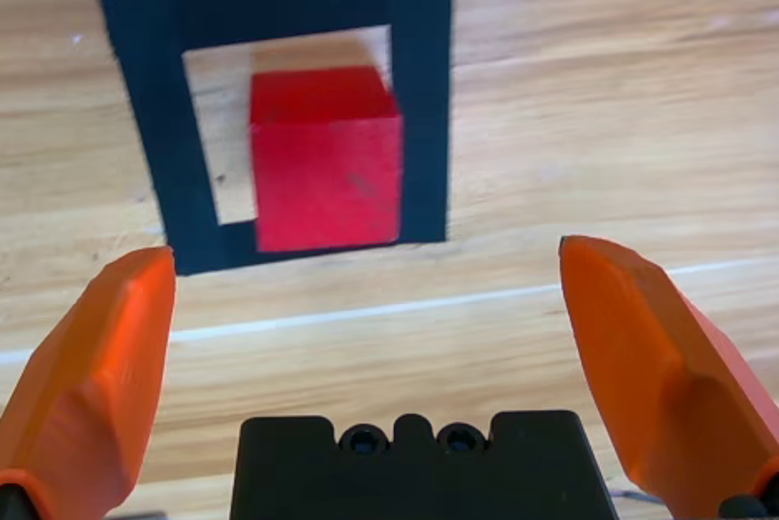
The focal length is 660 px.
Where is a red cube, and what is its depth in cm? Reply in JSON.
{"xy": [321, 155], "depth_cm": 17.3}
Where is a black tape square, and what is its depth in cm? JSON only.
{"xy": [151, 73], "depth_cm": 19.9}
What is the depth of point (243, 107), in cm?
20.8
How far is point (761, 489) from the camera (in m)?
0.080
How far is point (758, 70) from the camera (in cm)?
21.6
